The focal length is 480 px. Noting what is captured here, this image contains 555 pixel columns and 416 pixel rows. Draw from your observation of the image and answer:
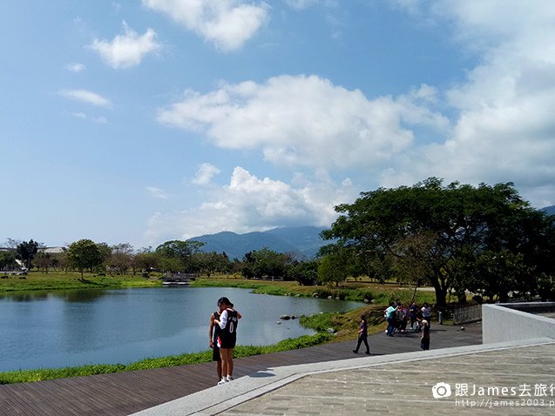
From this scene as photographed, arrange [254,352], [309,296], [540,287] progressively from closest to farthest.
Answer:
[254,352], [540,287], [309,296]

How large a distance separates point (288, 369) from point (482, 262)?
64.5ft

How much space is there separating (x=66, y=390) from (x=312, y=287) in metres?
63.4

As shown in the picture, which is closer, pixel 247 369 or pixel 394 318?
pixel 247 369

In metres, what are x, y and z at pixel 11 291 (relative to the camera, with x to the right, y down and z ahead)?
(-35.24, 11.18, 61.01)

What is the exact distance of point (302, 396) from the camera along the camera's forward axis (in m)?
8.40

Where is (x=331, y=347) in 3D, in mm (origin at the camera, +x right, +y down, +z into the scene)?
(1885, 4930, 16945)

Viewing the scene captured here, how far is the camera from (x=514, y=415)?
775 centimetres

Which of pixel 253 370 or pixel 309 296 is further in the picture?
pixel 309 296

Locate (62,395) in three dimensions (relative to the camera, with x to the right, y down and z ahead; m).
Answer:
(-4.69, 4.09, 10.09)

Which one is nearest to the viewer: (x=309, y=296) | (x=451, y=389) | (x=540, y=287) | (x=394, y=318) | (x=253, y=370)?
(x=451, y=389)

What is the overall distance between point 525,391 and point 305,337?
13139 mm

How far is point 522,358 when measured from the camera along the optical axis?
12.4 meters

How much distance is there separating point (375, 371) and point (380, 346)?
6.69 m

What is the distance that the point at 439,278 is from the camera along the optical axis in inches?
1319

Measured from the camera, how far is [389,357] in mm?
12445

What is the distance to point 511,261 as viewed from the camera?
2677cm

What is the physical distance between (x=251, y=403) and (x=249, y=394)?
0.40 m

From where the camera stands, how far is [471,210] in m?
29.6

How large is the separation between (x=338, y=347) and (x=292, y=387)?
8.22m

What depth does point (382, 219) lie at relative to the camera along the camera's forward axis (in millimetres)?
32464

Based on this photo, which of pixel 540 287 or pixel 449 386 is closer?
pixel 449 386

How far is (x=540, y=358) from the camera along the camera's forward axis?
12.4 metres
